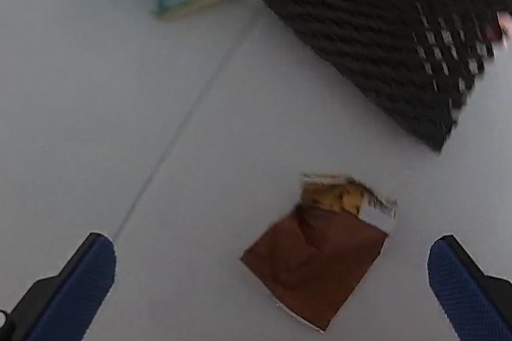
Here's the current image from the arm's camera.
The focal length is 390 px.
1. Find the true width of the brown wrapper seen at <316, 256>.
The physical width of the brown wrapper seen at <316, 256> comes out to 6.5 cm.
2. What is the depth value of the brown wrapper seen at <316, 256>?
The brown wrapper seen at <316, 256> sits 15.8 cm from the camera.
